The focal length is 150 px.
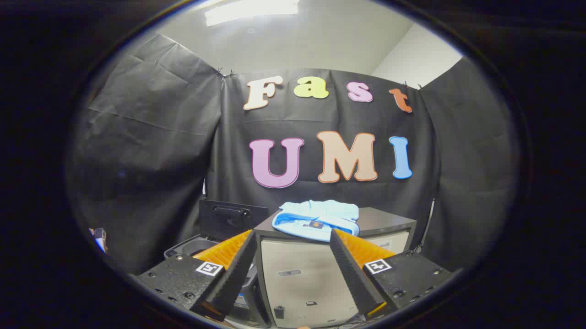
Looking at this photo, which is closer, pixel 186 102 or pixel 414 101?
pixel 186 102

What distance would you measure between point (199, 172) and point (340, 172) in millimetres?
778

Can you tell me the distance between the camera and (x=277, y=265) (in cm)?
27.3

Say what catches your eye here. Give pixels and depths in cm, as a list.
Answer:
- folded light blue garment [317, 219]: 30.7 cm
- small cabinet [297, 269]: 26.7 cm
- washing machine [194, 247]: 43.8 cm

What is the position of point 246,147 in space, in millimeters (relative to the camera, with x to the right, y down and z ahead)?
(-297, -152, 832)

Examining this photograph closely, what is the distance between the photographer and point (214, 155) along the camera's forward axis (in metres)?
0.789

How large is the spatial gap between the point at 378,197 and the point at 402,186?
16.8 centimetres

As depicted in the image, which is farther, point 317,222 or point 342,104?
point 342,104

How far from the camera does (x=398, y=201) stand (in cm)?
67.0

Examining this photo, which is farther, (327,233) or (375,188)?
(375,188)

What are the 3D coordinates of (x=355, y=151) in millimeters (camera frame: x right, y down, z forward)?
(300, -116, 730)

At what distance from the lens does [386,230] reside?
0.860ft

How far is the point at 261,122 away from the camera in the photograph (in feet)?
2.713

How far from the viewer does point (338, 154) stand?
741mm

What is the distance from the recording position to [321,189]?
0.743m

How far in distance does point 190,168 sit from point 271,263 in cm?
68.6

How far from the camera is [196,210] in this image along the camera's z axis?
679 millimetres

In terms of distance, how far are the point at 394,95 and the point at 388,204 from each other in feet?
2.685
